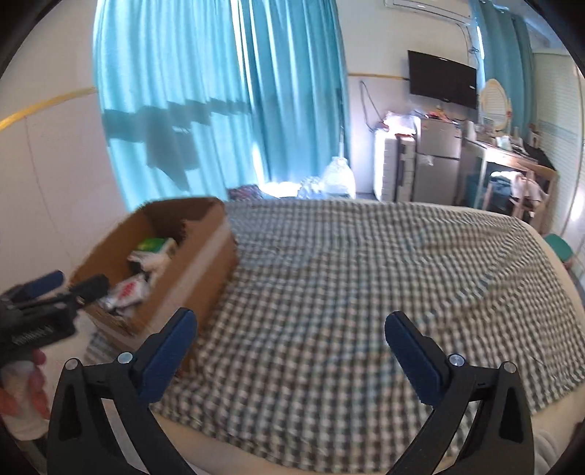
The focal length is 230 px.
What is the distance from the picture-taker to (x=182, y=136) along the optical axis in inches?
41.57

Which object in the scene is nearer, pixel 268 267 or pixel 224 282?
pixel 224 282

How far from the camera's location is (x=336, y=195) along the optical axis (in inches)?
65.89

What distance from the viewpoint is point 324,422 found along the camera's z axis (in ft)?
0.668

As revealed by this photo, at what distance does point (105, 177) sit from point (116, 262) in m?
0.505

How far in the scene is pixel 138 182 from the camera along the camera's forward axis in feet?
2.792

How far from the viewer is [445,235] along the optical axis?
421 millimetres

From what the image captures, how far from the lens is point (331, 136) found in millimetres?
1959

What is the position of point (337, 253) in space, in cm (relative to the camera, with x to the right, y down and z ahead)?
(8.9, 1.8, 44.7)

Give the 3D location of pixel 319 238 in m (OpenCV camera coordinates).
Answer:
(0.058, -0.014, 0.489)

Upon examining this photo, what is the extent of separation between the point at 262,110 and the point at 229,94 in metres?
0.436

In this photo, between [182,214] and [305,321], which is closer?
[305,321]

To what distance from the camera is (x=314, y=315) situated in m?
0.342

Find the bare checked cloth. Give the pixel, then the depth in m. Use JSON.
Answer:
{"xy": [365, 274], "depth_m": 0.394}

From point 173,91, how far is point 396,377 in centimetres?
145.4

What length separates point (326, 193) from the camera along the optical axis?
5.592 ft

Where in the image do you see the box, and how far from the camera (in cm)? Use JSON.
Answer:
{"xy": [205, 263], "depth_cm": 32.9}

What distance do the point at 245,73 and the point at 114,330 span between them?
2.255m
